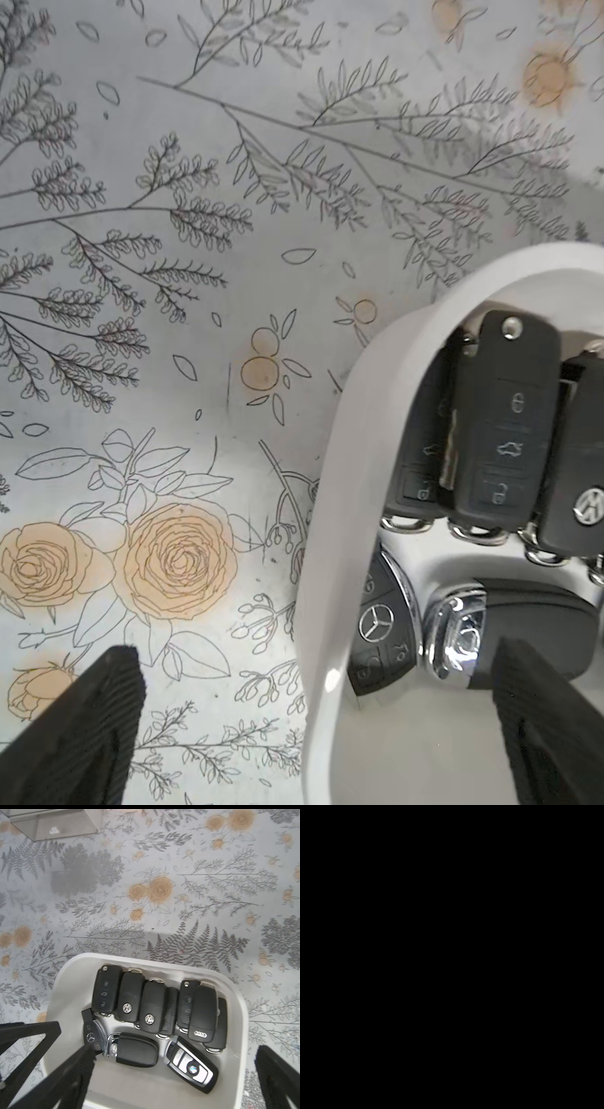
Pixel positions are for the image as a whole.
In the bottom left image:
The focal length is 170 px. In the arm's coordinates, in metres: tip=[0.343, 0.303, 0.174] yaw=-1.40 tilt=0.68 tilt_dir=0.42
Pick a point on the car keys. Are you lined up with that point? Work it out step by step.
Car keys: pixel (137, 1053)
Spot straight below the gripper: (194, 1022)
Offset right in the image ≈ -0.084 m
Offset up in the image ≈ -0.046 m
Image right, in the arm's axes = (cos(yaw), sin(yaw)) = (cos(-1.40), sin(-1.40)) = (0.170, -0.985)
Image up, in the arm's axes = (-sin(yaw), cos(yaw)) = (0.985, 0.170)
Move = offset right · image right + offset up · image up = -0.084 · (0.170, -0.985) + (-0.046) · (0.985, 0.170) = (-0.060, 0.075) m
New position = tip + move = (0.343, 0.303) + (-0.060, 0.075) = (0.283, 0.378) m
Distance to move = √((-0.060)² + 0.075²) = 0.096 m
Lined up (within 0.02 m)? 0.096 ≥ 0.02, so no
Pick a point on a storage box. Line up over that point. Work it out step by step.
Storage box: pixel (239, 1016)
Spot straight below the gripper: (194, 1022)
Offset right in the image ≈ 0.052 m
Offset up in the image ≈ 0.009 m
Image right, in the arm's axes = (cos(yaw), sin(yaw)) = (cos(-1.40), sin(-1.40)) = (0.170, -0.985)
Image up, in the arm's axes = (-sin(yaw), cos(yaw)) = (0.985, 0.170)
Move = offset right · image right + offset up · image up = 0.052 · (0.170, -0.985) + 0.009 · (0.985, 0.170) = (0.018, -0.050) m
New position = tip + move = (0.343, 0.303) + (0.018, -0.050) = (0.361, 0.253) m
Distance to move = √(0.018² + (-0.050)²) = 0.053 m
Already lined up (within 0.02 m)? 0.053 ≥ 0.02, so no
